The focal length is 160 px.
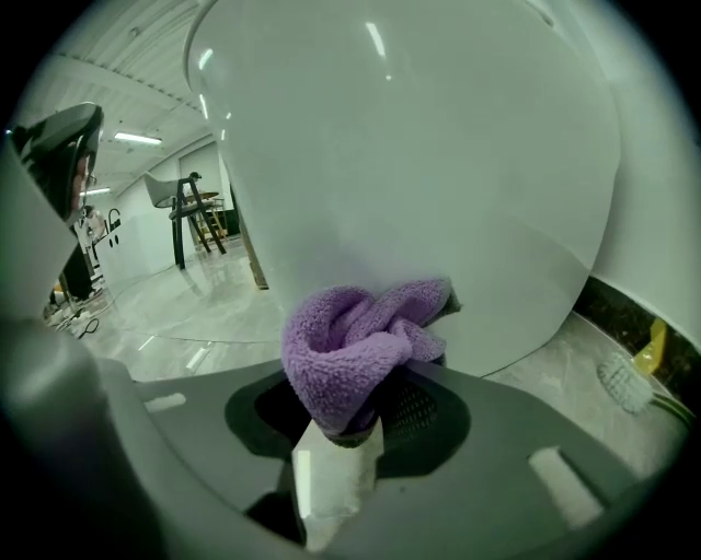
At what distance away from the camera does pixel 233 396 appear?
42 millimetres

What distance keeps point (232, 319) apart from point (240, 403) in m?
0.399

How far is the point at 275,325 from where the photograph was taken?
1.068ft

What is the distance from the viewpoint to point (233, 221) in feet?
9.772

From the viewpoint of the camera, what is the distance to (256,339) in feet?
0.942

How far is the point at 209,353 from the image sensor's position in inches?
9.52

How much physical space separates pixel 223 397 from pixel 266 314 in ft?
1.196

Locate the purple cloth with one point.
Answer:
(356,345)

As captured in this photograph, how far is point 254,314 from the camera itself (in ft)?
1.197

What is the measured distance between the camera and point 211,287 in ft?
1.771

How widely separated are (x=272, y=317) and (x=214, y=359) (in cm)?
14.9

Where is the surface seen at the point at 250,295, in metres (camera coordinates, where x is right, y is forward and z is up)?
(-0.306, 0.452, -0.065)

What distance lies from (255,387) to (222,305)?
19.37 inches

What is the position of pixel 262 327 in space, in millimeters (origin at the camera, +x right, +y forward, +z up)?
(-191, 319, -113)

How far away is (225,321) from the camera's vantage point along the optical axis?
34.1 cm
